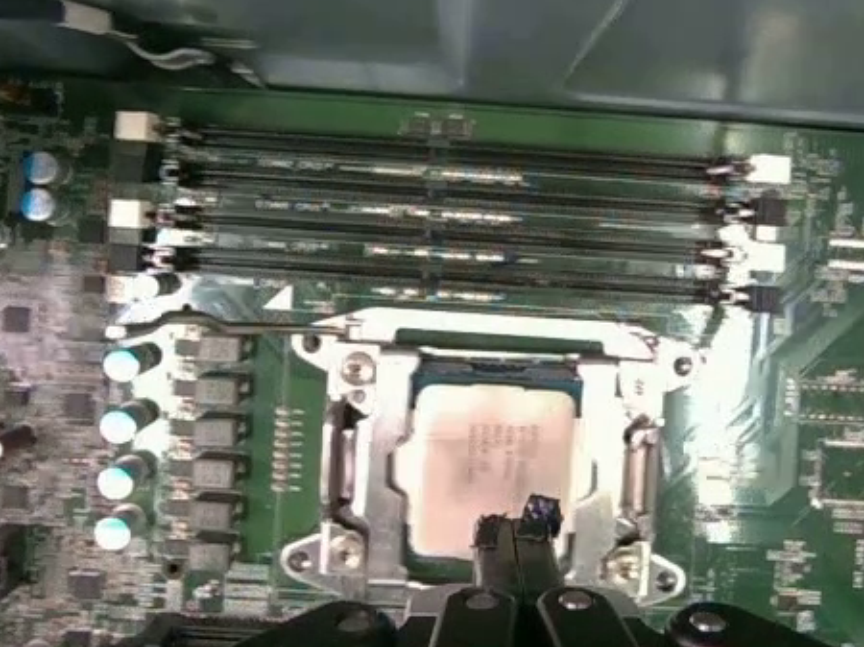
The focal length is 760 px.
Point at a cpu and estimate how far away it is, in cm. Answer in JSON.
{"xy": [486, 444], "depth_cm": 18.7}
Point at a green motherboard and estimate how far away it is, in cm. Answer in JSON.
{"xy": [853, 436], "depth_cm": 19.8}
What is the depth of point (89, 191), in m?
0.192
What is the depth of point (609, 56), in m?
0.151
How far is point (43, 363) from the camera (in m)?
0.193
